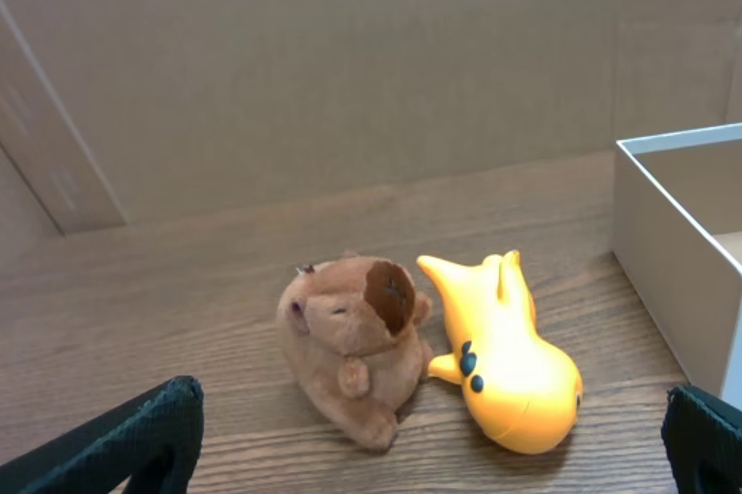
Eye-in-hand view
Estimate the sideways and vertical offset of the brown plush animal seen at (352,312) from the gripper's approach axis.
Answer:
The gripper should go 4.5 cm left and 7.3 cm down.
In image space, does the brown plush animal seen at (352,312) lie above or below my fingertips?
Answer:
The brown plush animal seen at (352,312) appears above the fingertips in the photo.
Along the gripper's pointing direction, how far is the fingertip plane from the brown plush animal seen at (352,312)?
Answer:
13.3 cm in the pointing direction.
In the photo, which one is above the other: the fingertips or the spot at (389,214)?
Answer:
The spot at (389,214) appears above the fingertips in the photo.
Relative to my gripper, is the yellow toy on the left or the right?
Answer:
The yellow toy? right.
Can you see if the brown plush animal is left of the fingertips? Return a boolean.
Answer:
True
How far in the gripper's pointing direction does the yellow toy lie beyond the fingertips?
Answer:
The yellow toy is 11.3 cm ahead.
